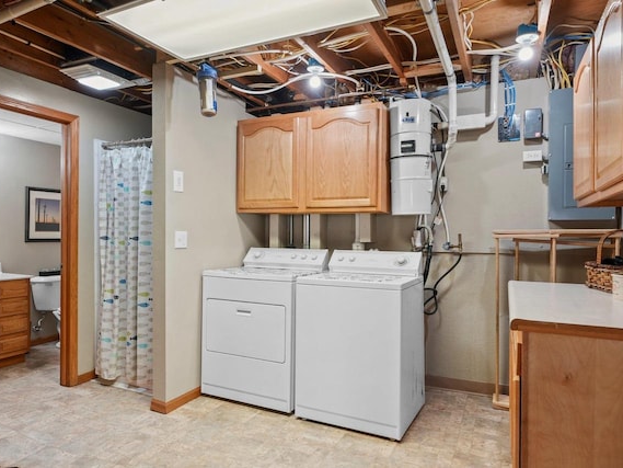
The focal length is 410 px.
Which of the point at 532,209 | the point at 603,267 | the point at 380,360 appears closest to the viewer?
the point at 603,267

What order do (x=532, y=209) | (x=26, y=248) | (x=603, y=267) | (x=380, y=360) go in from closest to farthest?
(x=603, y=267) < (x=380, y=360) < (x=532, y=209) < (x=26, y=248)

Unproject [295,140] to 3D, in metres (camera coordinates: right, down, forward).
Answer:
(-0.12, -0.70, 3.09)

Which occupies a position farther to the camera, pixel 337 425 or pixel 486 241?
pixel 486 241

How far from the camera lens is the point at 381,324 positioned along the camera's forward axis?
7.71 ft

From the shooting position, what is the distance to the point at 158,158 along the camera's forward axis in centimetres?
267

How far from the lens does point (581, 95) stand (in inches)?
77.6

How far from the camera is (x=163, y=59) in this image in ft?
8.58

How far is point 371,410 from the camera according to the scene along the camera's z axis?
2.37 m

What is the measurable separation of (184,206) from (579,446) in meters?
2.40

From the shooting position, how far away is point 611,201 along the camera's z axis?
1780 millimetres

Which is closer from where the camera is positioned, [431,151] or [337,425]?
[337,425]

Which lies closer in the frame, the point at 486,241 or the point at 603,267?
the point at 603,267

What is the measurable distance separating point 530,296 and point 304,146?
185 cm

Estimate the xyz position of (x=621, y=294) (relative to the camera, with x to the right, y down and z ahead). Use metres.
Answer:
(1.19, 0.23, 1.62)

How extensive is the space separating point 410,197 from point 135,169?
2.04 metres

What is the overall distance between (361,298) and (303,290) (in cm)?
39

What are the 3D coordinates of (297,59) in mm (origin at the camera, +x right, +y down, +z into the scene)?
(-97, -1175, 2772)

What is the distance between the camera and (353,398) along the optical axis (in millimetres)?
2425

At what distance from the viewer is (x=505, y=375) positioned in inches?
116

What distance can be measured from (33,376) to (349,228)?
2876 mm

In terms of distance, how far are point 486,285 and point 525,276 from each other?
254 millimetres

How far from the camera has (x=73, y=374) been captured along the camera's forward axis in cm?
309
